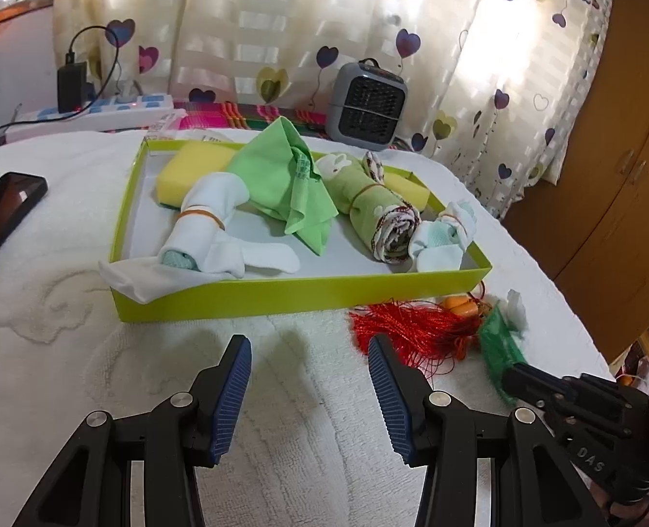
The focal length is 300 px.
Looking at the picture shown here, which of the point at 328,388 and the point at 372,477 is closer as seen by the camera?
the point at 372,477

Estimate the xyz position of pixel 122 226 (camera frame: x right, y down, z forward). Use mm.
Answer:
(-111, -21, 137)

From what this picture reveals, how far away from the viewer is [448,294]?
0.235 m

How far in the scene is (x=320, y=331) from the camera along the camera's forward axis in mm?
176

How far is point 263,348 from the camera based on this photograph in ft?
0.511

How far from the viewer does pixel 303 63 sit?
0.426 m

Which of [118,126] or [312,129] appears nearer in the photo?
[118,126]

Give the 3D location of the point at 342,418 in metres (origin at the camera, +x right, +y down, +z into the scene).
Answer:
(0.010, 0.081, 0.141)

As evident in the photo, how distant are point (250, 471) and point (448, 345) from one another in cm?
15.4

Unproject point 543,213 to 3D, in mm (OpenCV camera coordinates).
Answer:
(770, -176, 836)

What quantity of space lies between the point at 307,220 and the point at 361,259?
0.171 ft

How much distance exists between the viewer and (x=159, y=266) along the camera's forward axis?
0.117 m

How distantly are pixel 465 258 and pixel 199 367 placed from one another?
0.239 meters

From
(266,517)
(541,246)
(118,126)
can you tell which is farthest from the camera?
(541,246)

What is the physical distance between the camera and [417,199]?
272mm

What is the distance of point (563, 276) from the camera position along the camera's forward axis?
796 millimetres

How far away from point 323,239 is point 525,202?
1003mm

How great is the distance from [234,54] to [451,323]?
1.559ft

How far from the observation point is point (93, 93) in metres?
0.309

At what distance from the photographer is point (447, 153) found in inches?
28.45

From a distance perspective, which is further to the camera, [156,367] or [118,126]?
[118,126]

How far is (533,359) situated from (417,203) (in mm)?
191

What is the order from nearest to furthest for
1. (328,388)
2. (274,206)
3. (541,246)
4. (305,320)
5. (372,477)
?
(372,477)
(328,388)
(305,320)
(274,206)
(541,246)
